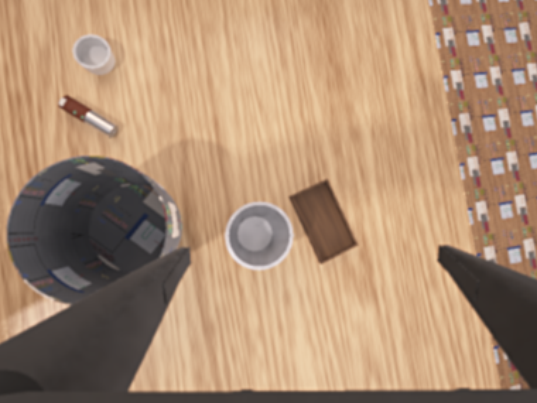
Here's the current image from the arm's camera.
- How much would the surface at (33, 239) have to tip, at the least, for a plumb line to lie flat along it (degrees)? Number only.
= 1
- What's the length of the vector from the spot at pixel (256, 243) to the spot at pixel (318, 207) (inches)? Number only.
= 4
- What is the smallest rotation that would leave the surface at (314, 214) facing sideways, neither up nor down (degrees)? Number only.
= 90
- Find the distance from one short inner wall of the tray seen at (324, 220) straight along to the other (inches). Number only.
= 3
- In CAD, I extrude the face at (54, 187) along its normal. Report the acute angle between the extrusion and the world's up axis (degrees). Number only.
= 89
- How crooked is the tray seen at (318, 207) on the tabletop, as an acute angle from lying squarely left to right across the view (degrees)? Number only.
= 65
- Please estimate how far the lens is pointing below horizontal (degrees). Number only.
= 83
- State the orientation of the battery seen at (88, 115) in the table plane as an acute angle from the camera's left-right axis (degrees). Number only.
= 31
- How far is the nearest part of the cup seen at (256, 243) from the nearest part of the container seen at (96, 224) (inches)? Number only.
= 2
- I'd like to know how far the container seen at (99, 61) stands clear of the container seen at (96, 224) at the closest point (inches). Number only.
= 5
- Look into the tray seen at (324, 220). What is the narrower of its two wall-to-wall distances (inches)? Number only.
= 2
